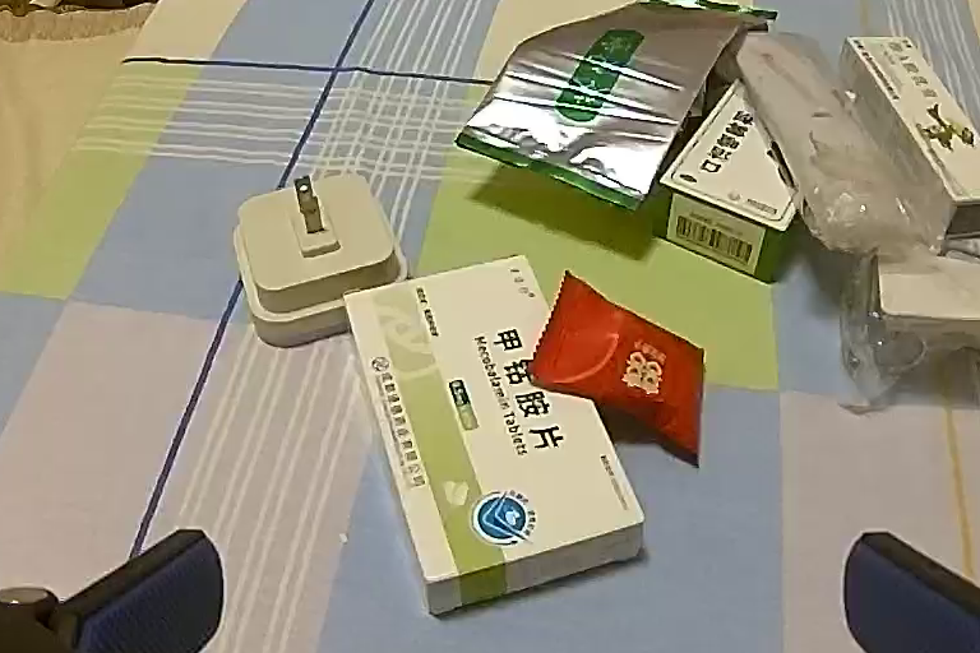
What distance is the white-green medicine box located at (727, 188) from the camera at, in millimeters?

approx. 382 mm

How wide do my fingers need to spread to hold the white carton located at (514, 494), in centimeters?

approx. 6.8 cm

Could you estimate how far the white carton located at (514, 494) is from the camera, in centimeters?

approx. 29.2 cm

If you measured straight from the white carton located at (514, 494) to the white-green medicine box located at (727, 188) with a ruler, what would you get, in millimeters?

approx. 163 mm

